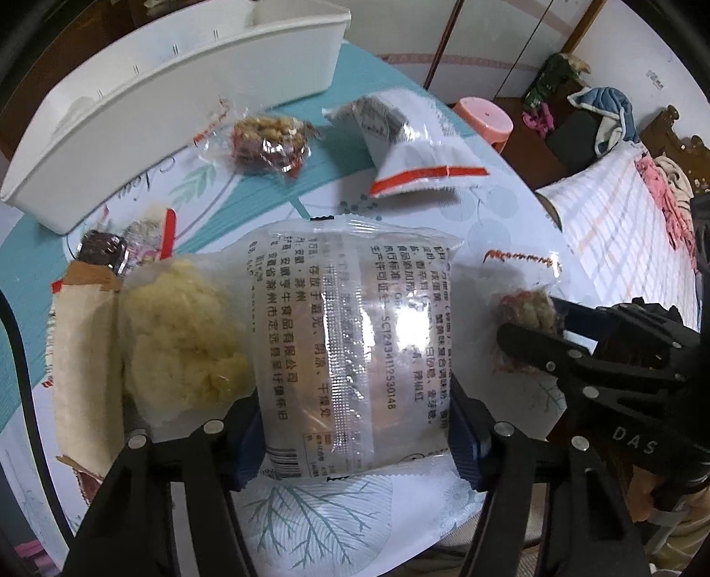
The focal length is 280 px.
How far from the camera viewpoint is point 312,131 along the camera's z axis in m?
0.168

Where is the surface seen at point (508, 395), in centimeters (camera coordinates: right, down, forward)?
(9.6, 6.5, 14.7)

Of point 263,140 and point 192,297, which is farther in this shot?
point 263,140

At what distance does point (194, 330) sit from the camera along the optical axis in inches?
4.31

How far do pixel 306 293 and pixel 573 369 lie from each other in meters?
0.111

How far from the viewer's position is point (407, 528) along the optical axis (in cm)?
11.5

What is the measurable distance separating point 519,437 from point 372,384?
4.9cm

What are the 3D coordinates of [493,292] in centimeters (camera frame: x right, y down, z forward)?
(8.8, 0.2, 16.4)

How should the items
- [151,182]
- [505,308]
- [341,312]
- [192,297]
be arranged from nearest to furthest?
[341,312] < [192,297] < [505,308] < [151,182]

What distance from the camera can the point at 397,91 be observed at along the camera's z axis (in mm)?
144

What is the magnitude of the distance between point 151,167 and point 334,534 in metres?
0.290

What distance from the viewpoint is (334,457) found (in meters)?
0.079

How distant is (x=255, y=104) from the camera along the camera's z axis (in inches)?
7.25

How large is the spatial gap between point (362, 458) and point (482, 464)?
0.040 m

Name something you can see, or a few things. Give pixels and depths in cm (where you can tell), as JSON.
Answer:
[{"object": "beige wrapped bar", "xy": [80, 366]}, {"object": "long white plastic bin", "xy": [165, 93]}, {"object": "pale yellow puffed cake", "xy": [184, 338], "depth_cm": 10.7}, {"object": "clear printed snack packet", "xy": [352, 338]}]

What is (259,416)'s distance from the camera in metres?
0.078

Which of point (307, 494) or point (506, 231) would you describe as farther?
point (506, 231)

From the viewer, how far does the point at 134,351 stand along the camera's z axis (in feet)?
0.331
